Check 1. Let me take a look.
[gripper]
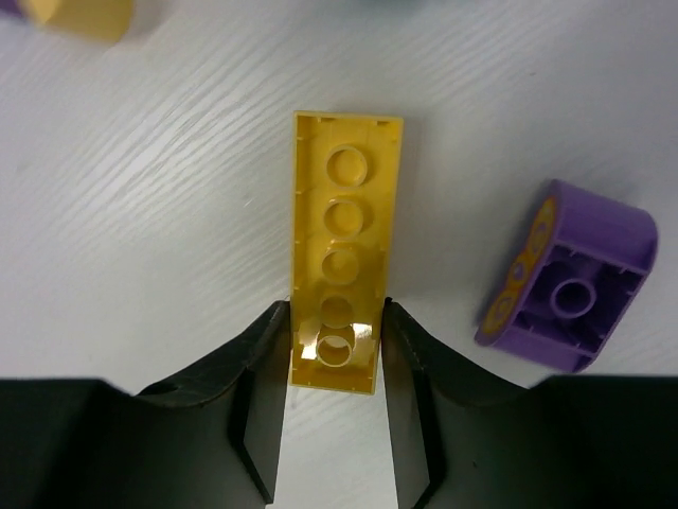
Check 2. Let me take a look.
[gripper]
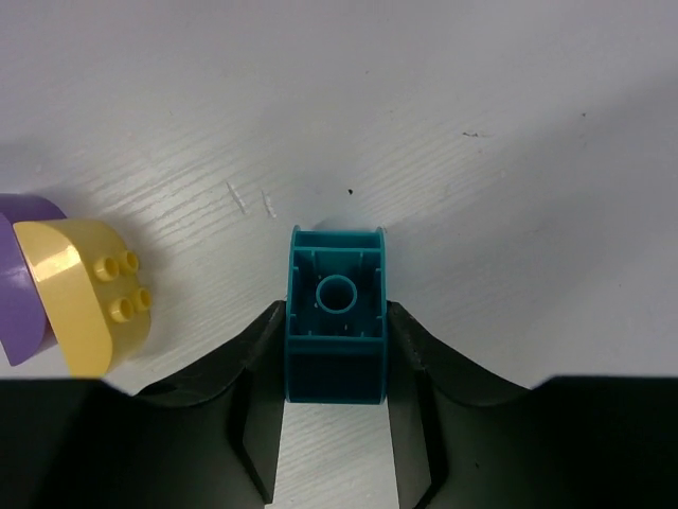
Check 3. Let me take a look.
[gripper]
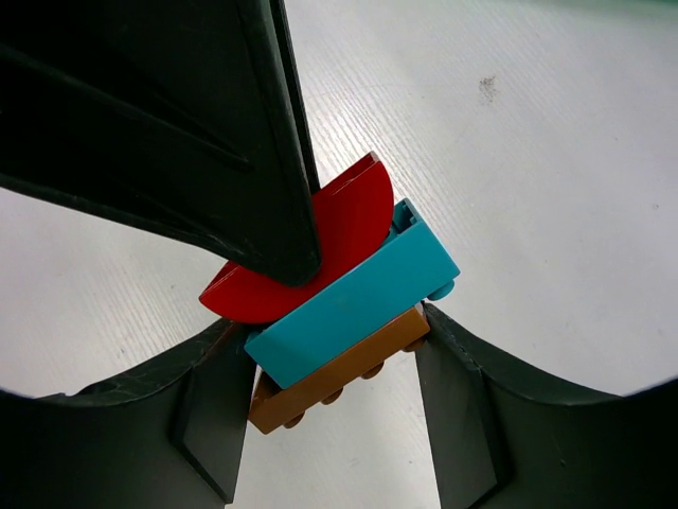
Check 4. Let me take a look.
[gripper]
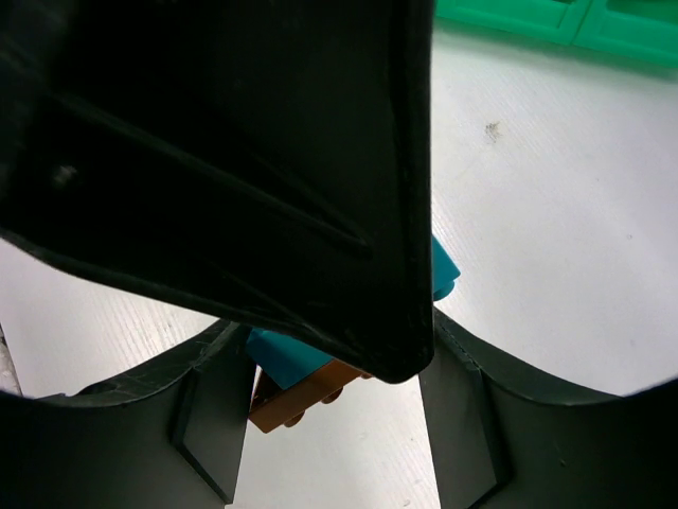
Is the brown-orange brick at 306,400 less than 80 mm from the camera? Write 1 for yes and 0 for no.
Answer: 0
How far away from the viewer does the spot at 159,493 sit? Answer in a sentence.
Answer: The spot at 159,493 sits about 72 mm away.
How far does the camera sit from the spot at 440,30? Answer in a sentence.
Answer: It's about 393 mm away.
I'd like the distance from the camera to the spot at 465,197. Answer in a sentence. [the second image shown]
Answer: That's 171 mm.
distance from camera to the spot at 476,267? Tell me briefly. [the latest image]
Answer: Close to 331 mm.
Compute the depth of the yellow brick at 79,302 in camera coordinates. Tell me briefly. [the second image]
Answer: Approximately 142 mm.
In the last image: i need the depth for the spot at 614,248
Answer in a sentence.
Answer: I'd say 331 mm.
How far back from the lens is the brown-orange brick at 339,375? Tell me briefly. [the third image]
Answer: Maybe 125 mm.
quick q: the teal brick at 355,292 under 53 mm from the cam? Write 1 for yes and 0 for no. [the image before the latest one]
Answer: 0
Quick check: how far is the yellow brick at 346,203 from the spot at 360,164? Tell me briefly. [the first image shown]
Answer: About 12 mm, straight-line.
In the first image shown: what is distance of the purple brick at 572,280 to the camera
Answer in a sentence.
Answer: That's 122 mm.
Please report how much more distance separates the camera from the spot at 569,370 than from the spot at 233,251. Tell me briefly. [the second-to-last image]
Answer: Roughly 163 mm.
